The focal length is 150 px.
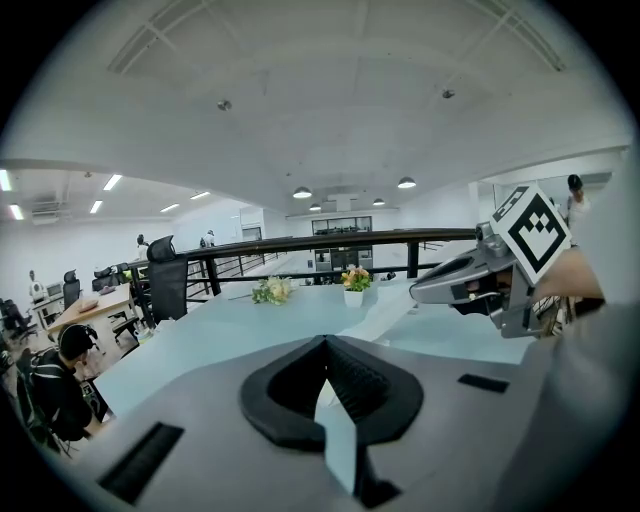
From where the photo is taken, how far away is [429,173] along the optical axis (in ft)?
12.99

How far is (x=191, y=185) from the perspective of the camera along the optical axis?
1.98 metres

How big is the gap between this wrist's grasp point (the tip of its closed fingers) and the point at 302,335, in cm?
33.8

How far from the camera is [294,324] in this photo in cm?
45.5

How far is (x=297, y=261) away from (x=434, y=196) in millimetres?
6051

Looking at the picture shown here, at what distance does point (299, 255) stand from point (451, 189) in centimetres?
636.7

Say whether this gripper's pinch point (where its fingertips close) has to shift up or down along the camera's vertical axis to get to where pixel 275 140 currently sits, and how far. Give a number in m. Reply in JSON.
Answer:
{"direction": "up", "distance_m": 2.800}

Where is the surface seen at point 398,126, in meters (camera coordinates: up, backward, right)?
(2.986, -2.529, 1.708)

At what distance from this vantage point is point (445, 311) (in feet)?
1.35

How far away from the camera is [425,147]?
10.119ft

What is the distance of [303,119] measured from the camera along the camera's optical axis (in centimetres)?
236.9

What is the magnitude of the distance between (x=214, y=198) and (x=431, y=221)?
23.906 ft

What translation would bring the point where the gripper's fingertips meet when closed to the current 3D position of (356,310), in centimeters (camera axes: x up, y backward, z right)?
(-12.8, -39.7, 11.1)

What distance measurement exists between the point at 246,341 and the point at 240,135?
3925 millimetres

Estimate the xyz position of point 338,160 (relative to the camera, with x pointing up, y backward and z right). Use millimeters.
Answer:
(2885, -3945, 466)

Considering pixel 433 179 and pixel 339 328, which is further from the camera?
pixel 433 179

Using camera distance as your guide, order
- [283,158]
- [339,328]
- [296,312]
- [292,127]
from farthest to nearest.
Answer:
1. [283,158]
2. [292,127]
3. [296,312]
4. [339,328]

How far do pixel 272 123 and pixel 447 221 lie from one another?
5.27 meters

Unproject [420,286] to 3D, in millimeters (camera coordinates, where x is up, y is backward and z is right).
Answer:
(-35, -172, 125)

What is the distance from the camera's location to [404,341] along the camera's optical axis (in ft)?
1.07

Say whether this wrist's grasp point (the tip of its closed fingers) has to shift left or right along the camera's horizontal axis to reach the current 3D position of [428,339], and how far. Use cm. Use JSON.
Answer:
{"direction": "right", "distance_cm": 26.2}

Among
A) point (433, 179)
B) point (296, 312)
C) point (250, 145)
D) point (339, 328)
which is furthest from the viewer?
point (433, 179)

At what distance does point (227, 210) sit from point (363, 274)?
5298 mm

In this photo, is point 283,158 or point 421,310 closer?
point 421,310

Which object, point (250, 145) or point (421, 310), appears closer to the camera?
point (421, 310)

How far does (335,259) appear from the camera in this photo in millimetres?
7530

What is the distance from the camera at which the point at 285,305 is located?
590 mm
